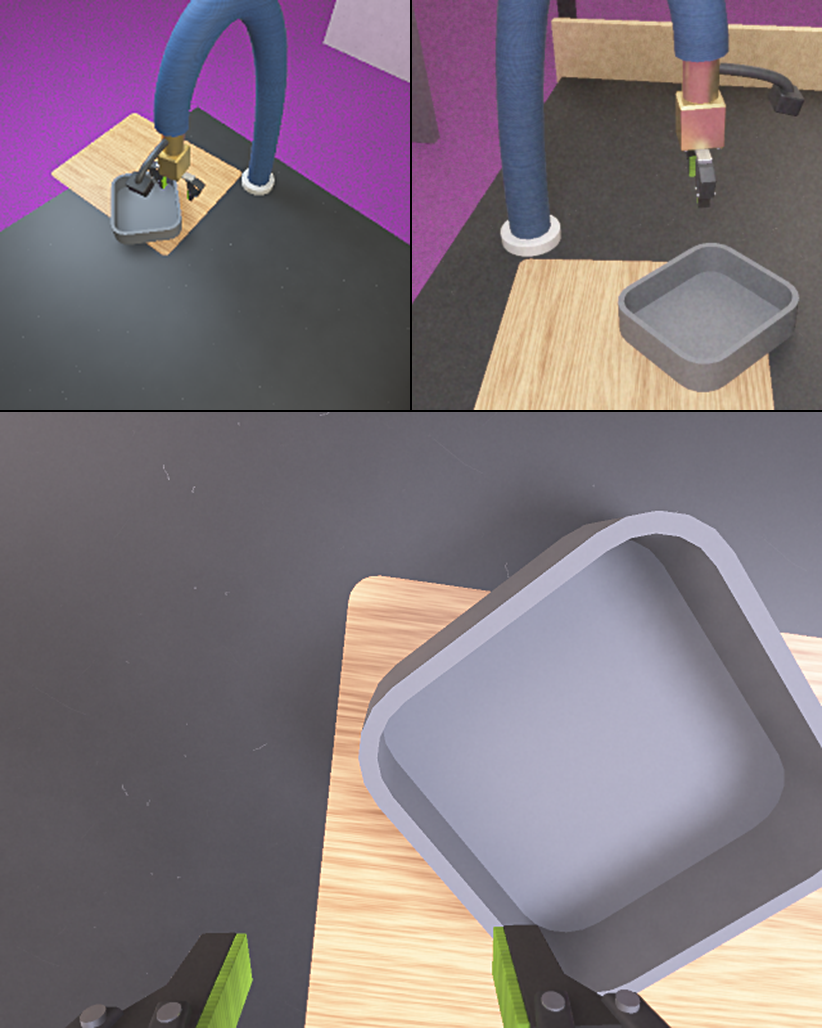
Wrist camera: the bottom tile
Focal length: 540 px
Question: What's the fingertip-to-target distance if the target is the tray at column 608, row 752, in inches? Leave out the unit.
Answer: 7.1

